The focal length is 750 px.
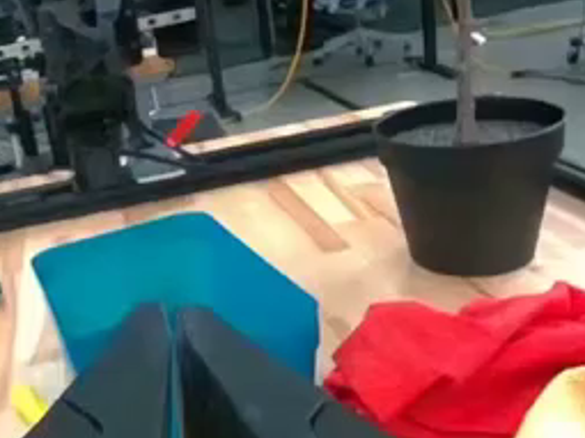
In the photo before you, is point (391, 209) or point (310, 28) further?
point (310, 28)

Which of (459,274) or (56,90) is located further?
(56,90)

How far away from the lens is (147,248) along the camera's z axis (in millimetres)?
516

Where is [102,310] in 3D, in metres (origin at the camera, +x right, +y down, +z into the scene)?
(-0.133, 0.064, 0.510)

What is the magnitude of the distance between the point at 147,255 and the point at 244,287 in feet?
0.253

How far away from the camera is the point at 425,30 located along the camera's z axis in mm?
5003

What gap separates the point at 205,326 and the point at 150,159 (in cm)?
70.3

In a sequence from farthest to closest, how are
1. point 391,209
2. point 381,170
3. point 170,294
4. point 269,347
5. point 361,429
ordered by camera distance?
1. point 381,170
2. point 391,209
3. point 170,294
4. point 269,347
5. point 361,429

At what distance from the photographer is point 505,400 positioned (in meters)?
0.334

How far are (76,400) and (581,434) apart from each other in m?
0.275

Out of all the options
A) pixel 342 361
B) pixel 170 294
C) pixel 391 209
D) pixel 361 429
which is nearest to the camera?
pixel 361 429

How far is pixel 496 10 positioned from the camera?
5.365m

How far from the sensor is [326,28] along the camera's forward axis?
5057 millimetres

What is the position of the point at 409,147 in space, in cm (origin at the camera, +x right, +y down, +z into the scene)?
(7.2, -4.6, 51.1)

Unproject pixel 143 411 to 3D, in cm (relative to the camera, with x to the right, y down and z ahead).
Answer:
(-1.4, 1.9, 7.1)

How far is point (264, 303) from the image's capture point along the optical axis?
456 millimetres

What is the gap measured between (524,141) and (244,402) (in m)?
0.447

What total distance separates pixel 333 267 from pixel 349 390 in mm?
223

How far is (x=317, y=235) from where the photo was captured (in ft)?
2.102

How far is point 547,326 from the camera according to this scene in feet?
1.183

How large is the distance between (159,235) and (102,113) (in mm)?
255

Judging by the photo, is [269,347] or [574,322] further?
[269,347]

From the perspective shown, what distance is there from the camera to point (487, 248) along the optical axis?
537mm
